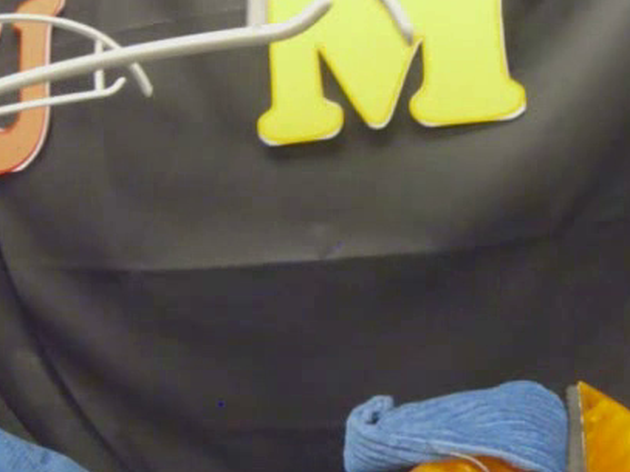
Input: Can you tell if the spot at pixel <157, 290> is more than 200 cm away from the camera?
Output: No.
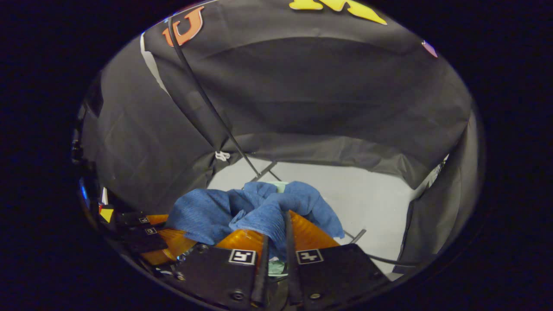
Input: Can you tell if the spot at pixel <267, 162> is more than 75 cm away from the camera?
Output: Yes.
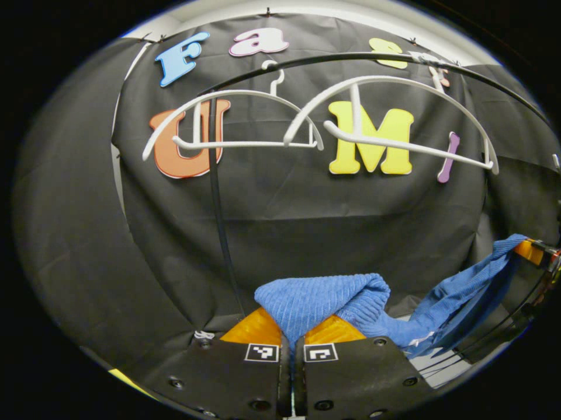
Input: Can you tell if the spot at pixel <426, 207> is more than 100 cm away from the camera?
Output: No.
